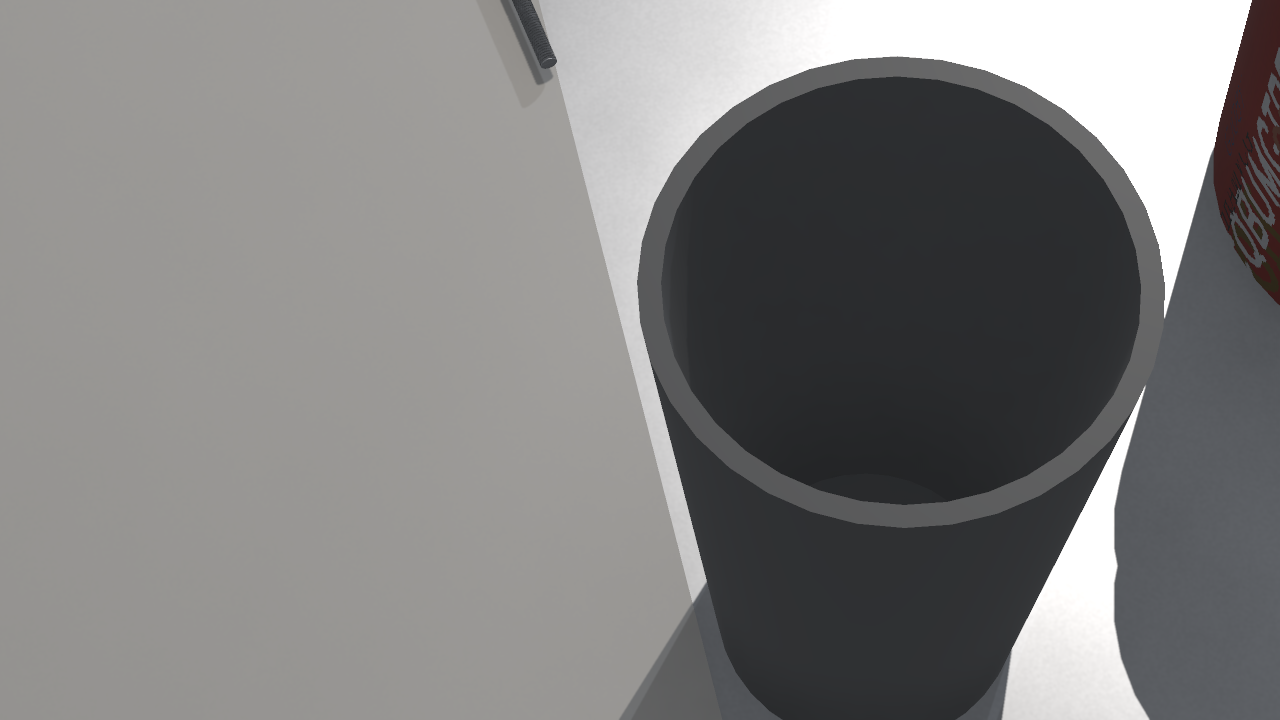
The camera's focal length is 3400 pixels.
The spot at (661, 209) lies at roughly 42.8 cm from the camera.
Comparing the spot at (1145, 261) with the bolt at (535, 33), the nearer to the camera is the spot at (1145, 261).
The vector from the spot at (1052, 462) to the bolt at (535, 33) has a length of 17.6 cm.
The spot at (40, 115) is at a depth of 56.1 cm.
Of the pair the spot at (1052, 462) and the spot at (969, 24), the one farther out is the spot at (969, 24).
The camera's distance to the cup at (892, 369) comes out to 49.9 cm.
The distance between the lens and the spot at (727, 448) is 41.4 cm.
